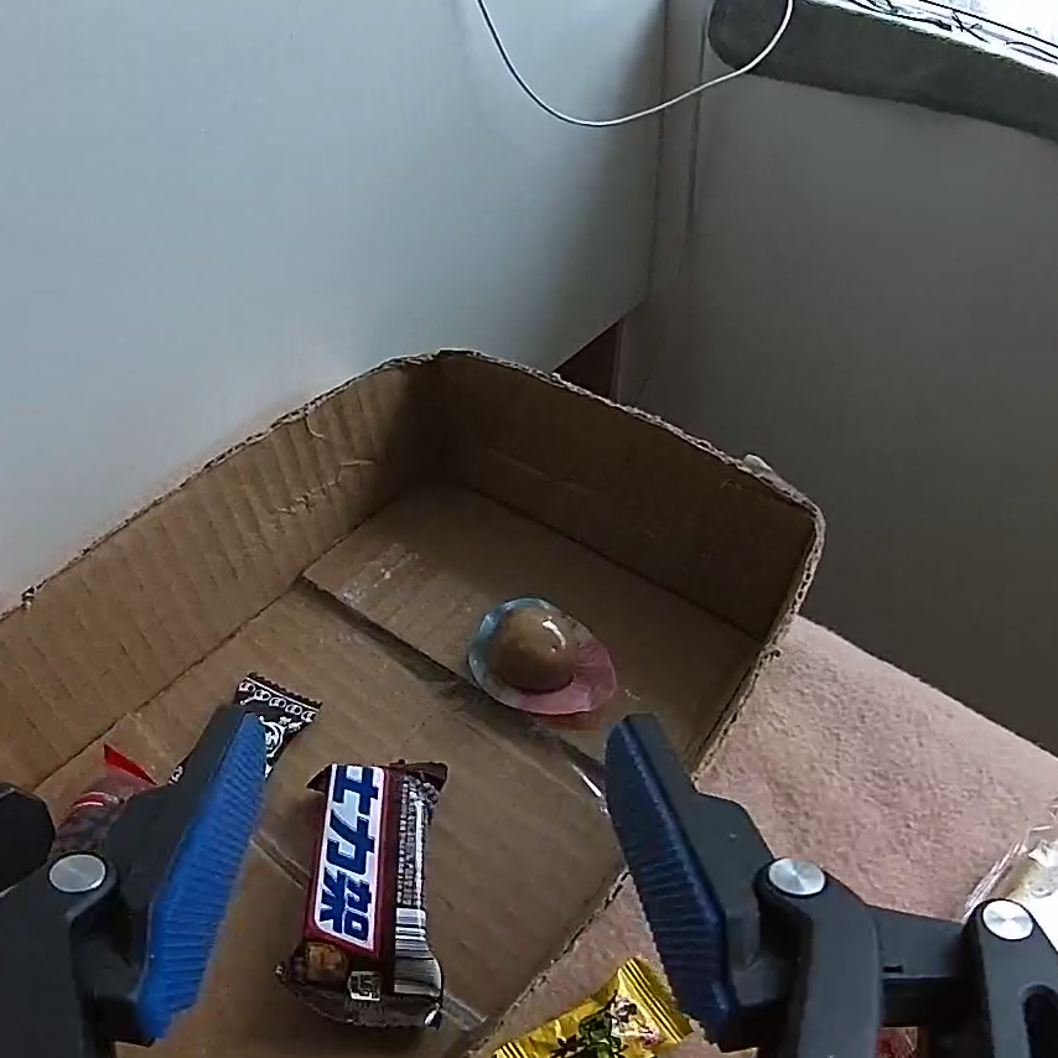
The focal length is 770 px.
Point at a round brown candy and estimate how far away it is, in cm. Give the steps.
Location: (539, 658)
Edge pixels: (475, 628), (612, 696)
Apparent size = sqrt((612 - 475)^2 + (696 - 628)^2) = 153 px
True size ≈ 4.9 cm
Distance = focal length * true size / apparent size = 770 * 4.9 / 153 = 24.7 cm
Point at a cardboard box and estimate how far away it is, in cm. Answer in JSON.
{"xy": [227, 544], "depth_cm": 25.6}
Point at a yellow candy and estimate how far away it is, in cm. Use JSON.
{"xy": [592, 1046], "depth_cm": 15.7}
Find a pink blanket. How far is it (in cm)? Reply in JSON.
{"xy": [983, 767], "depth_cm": 20.6}
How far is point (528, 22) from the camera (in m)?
0.404
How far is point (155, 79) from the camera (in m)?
0.256
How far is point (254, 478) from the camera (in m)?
0.258
